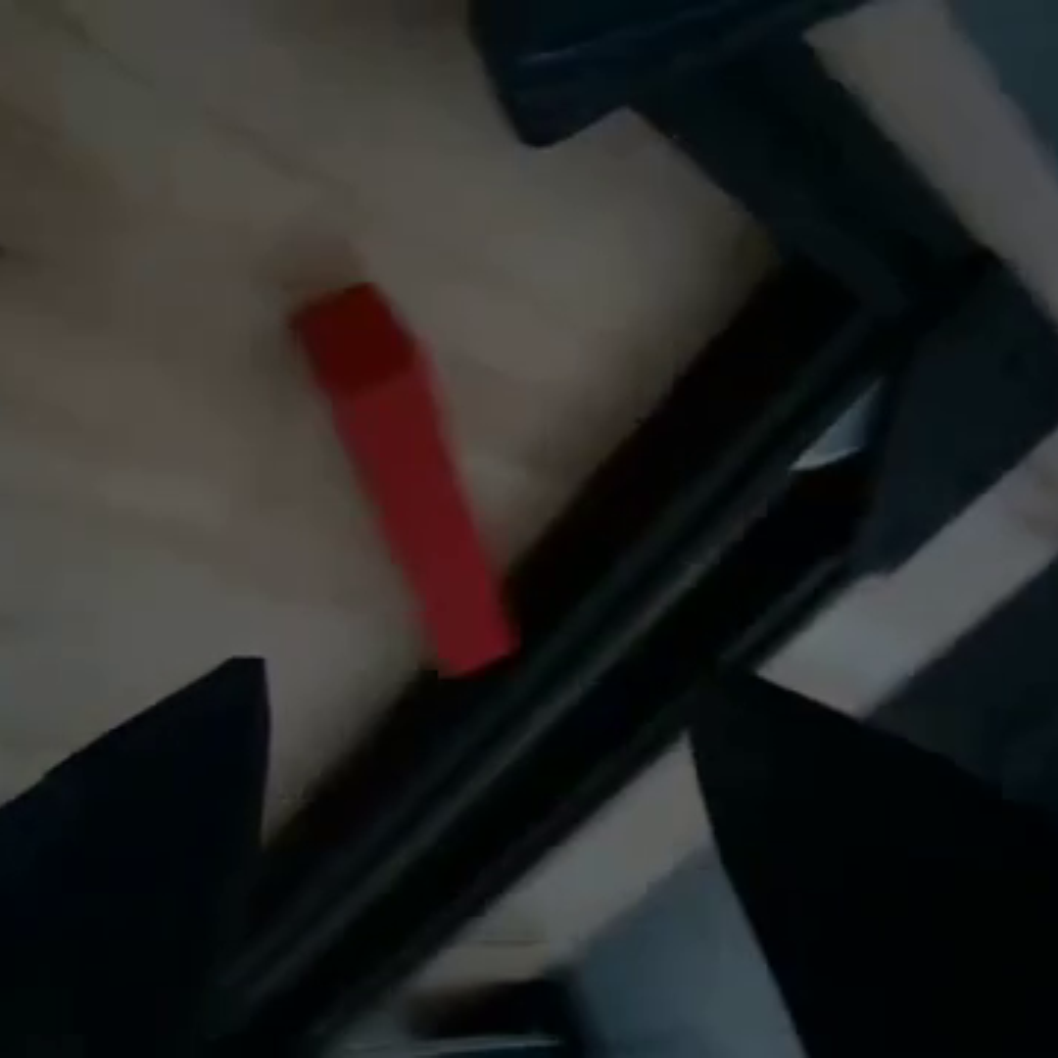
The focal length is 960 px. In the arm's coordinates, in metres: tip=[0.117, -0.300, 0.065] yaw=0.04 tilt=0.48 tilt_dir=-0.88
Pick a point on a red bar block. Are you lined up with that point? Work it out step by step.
Red bar block: at (362, 348)
Going straight down, the gripper lands at: (357, 419)
Offset right in the image ~ 0.002 m
Offset up in the image ~ 0.009 m
Image right, in the arm's axes = (cos(yaw), sin(yaw)) = (cos(0.04), sin(0.04)) = (0.999, 0.040)
Image up, in the arm's axes = (-sin(yaw), cos(yaw)) = (-0.040, 0.999)
Move = offset right * image right + offset up * image up = 0.002 * (0.999, 0.040) + 0.009 * (-0.040, 0.999) = (0.002, 0.009) m
New position = tip + move = (0.117, -0.300) + (0.002, 0.009) = (0.119, -0.291) m
Distance to move = sqrt(0.002**2 + 0.009**2) = 0.009 m
Lined up (within 0.02 m)? 0.009 < 0.02, so yes
